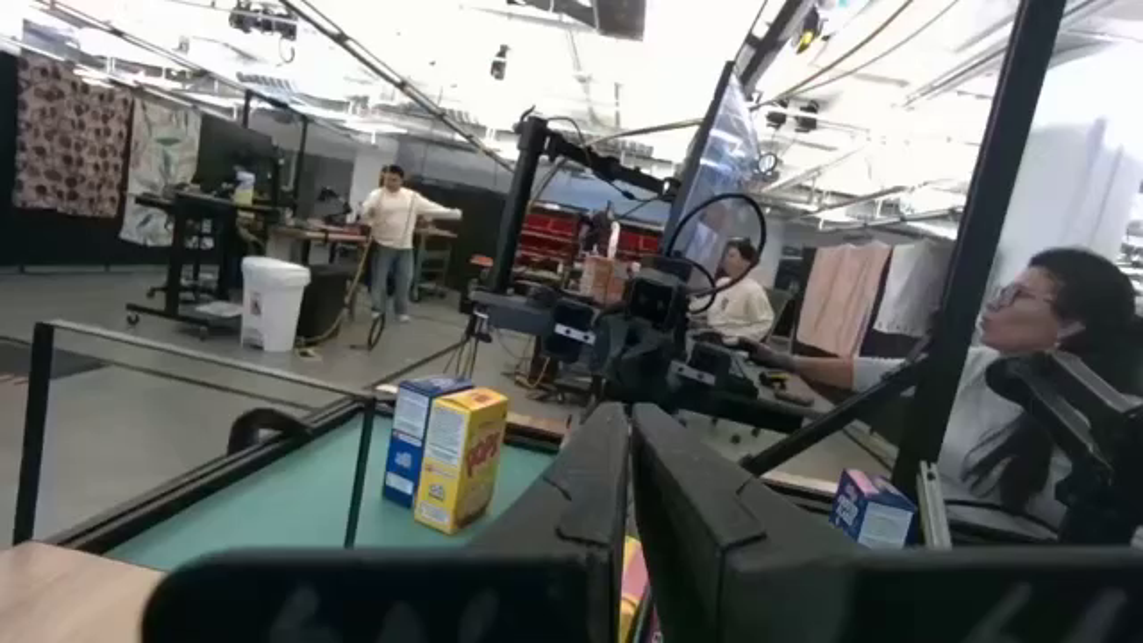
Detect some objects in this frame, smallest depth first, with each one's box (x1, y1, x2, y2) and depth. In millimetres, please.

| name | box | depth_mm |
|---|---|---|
| blue cereal box | [829, 470, 916, 548] | 499 |
| yellow cereal box | [414, 388, 507, 534] | 523 |
| blue cereal box | [382, 375, 471, 507] | 564 |
| white trash bin | [241, 257, 311, 352] | 3768 |
| black computer monitor | [195, 116, 279, 196] | 4134 |
| patterned white cloth | [120, 100, 202, 246] | 4207 |
| black trash bin | [296, 264, 354, 339] | 4223 |
| patterned brown cloth | [13, 54, 132, 218] | 4270 |

